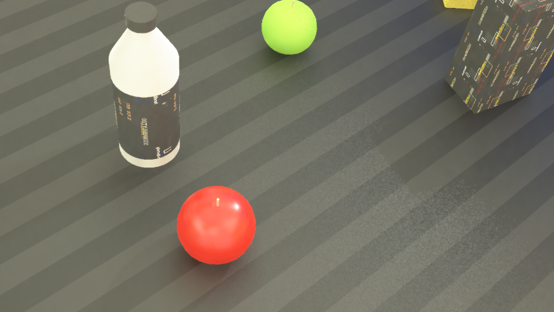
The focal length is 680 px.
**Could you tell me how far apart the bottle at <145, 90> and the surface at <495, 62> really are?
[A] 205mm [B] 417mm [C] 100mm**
[B]

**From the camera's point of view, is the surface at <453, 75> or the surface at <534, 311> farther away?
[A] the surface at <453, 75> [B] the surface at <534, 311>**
[A]

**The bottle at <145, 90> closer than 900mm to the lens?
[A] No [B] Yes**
[B]

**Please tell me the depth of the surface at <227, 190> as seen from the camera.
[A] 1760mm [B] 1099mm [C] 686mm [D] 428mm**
[C]

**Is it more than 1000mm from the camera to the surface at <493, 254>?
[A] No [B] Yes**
[A]

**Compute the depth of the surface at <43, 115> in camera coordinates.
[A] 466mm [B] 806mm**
[B]

